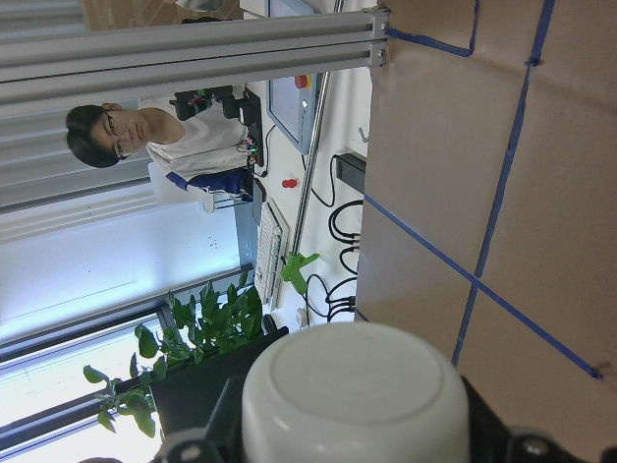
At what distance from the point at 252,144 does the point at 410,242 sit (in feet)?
2.46

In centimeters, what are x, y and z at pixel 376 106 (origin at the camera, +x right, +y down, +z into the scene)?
(9.4, -17.1, 62.7)

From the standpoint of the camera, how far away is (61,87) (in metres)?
0.42

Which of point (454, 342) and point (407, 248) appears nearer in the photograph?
point (454, 342)

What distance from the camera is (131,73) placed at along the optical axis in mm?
445

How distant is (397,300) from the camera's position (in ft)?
2.35

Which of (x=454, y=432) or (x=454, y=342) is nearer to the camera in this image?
(x=454, y=432)

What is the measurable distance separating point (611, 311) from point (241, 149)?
4.319 feet

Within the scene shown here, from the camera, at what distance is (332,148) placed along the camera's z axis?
91.3 centimetres

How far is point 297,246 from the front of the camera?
39.87 inches

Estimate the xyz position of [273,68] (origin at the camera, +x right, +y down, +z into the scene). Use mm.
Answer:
(-39, -181, 509)

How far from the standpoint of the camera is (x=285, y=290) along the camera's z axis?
4.597ft

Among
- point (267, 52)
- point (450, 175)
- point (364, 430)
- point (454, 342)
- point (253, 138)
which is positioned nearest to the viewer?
point (364, 430)

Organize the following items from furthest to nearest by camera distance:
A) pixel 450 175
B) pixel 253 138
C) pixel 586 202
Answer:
pixel 253 138 → pixel 450 175 → pixel 586 202

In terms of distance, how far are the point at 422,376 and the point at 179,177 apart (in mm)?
1547

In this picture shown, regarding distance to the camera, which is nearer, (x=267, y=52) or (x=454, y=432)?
(x=454, y=432)

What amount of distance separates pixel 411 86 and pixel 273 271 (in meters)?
0.91

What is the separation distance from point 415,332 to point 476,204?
260 mm

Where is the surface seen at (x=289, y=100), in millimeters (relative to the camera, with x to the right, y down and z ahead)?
(-41, -278, 972)

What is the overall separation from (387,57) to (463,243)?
0.821 ft

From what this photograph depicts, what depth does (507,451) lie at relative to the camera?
108 mm

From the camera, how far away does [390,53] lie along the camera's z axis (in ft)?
1.86

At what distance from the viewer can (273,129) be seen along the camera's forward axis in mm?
1153
